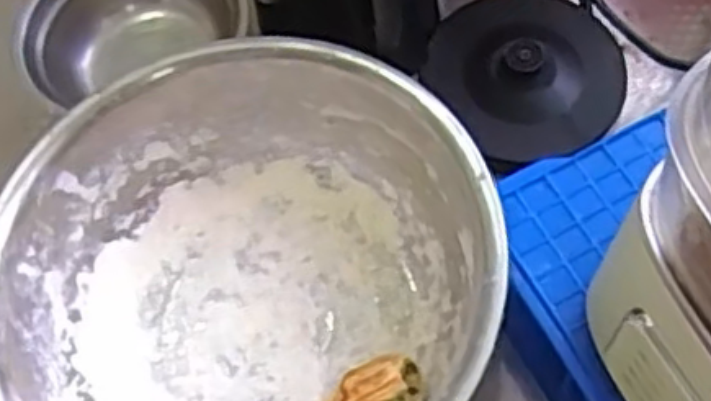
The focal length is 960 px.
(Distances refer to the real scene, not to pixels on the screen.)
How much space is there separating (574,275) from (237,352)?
0.223 m

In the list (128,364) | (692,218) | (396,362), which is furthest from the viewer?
(128,364)

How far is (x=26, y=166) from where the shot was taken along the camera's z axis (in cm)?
57.8

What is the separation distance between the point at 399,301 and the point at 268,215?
112 mm

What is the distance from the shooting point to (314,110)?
639 mm

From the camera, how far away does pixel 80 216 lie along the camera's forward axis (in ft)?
2.056

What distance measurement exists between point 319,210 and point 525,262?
172mm

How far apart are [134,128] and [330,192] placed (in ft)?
0.451

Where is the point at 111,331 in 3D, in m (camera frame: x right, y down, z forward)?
(-0.157, 0.083, 0.641)

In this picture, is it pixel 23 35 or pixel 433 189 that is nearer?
pixel 433 189

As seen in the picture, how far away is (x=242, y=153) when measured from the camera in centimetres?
66.9

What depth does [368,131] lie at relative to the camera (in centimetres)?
63.4

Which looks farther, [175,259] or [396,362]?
[175,259]

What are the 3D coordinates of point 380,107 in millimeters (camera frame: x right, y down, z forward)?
(16, -60, 610)

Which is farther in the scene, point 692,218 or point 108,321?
point 108,321

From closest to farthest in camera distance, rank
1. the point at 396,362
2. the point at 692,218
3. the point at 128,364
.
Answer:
the point at 692,218, the point at 396,362, the point at 128,364

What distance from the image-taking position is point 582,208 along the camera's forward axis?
0.556 meters

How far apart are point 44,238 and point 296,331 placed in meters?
0.166

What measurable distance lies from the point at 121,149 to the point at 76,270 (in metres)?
0.082

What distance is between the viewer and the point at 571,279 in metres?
0.540

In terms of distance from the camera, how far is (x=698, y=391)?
16.13 inches

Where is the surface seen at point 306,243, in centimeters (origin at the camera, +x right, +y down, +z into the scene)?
(-3.3, 2.8, 65.8)

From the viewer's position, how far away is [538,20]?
686mm
